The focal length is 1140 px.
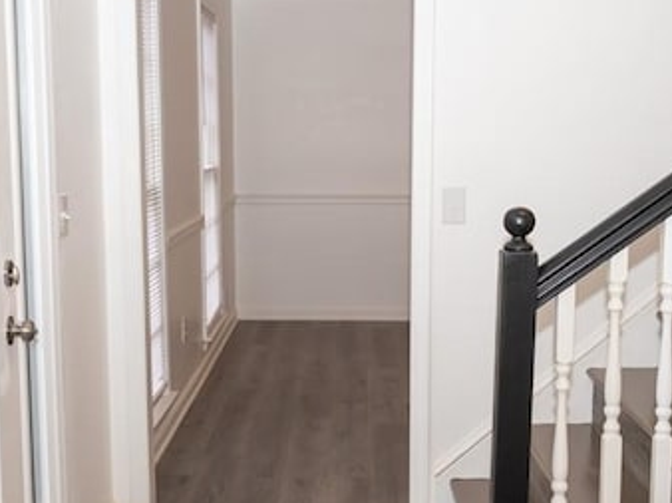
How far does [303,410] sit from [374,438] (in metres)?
0.58

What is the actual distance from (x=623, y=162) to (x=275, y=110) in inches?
173

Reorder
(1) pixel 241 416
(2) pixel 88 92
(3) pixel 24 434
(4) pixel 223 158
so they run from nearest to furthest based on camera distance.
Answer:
1. (3) pixel 24 434
2. (2) pixel 88 92
3. (1) pixel 241 416
4. (4) pixel 223 158

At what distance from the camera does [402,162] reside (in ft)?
25.7

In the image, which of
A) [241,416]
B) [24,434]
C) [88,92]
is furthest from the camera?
[241,416]

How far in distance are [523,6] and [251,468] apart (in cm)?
211

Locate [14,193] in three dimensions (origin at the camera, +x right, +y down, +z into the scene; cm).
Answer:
(-77, -14, 273)

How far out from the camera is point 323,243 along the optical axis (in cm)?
795

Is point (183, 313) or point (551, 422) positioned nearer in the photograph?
point (551, 422)

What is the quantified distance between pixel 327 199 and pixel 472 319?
13.7 ft

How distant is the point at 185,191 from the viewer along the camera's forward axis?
5893 mm

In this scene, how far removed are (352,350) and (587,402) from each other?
10.2 feet

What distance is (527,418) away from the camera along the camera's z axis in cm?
267

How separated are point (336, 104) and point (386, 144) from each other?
44cm

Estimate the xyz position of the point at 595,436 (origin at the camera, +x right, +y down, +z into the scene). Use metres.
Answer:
(0.82, 0.59, 3.59)

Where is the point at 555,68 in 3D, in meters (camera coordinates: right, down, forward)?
(0.71, -0.59, 3.69)

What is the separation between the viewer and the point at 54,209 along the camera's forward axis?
3037 millimetres

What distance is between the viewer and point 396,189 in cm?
786

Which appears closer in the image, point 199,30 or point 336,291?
point 199,30

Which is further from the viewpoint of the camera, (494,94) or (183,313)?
(183,313)

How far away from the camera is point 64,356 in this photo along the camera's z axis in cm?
320

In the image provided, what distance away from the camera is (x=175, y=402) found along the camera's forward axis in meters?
5.25

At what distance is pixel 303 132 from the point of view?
788 centimetres
